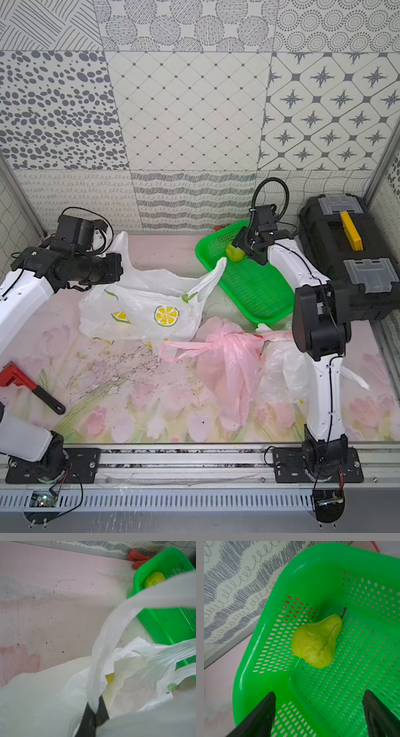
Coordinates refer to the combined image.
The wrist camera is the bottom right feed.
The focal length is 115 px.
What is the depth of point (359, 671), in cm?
18.5
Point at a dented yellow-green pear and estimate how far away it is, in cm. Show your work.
Pixel: (317, 641)
Edge pixels: (293, 632), (335, 643)
Span in the image = √((335 − 293)² + (643 − 632)²) = 43 px
Actual span ≈ 6.5 cm
Depth = focal length × actual span ÷ span in the image = 115 × 6.5 ÷ 43 = 17.4 cm
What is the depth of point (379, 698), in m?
0.17
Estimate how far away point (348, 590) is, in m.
0.16
